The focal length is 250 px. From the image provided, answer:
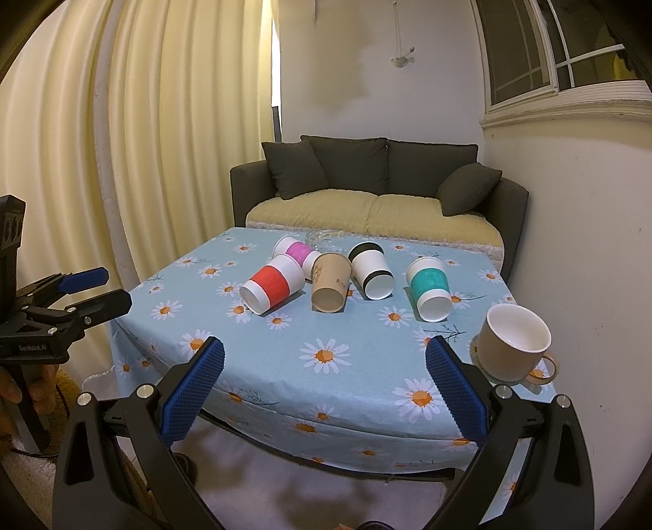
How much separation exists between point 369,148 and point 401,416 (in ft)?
4.550

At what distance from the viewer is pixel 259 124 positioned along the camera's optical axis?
1498mm

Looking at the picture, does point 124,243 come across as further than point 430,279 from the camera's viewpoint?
Yes

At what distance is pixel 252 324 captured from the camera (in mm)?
366

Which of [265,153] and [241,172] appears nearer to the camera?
[241,172]

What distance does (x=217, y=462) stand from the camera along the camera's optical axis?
0.467m

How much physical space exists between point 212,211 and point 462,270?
122.9 cm

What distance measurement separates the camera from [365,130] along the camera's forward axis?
1399 millimetres

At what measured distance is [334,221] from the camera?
101.0 centimetres

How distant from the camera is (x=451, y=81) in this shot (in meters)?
1.059

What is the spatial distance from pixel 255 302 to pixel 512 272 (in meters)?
1.026

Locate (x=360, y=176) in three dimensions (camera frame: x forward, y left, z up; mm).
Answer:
(1360, -218, 544)

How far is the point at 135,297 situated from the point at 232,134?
1.191 meters

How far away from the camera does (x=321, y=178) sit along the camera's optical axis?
1.335m

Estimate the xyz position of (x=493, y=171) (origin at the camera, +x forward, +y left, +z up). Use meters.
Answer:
(0.815, -0.721, 0.418)

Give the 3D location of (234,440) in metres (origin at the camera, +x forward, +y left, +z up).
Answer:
(0.535, 0.240, -0.462)

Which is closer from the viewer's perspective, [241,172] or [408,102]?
[241,172]

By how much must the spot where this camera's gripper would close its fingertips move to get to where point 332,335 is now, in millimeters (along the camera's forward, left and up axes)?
(214, -13, -54)

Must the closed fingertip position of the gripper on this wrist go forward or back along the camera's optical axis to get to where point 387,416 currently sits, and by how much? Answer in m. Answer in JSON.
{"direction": "forward", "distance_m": 0.104}

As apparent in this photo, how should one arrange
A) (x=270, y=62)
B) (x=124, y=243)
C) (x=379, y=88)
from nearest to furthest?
(x=124, y=243) → (x=379, y=88) → (x=270, y=62)

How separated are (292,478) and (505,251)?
106.9 cm

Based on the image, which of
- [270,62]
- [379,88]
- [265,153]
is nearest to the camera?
[265,153]

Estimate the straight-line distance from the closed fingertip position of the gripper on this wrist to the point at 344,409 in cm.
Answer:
16.8

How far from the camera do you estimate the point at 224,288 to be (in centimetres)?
45.9

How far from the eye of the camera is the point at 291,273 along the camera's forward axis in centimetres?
39.8

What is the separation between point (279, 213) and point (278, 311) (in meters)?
0.760

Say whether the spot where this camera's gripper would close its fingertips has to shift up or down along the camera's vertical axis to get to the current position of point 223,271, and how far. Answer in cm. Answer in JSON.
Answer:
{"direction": "up", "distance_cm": 3.5}
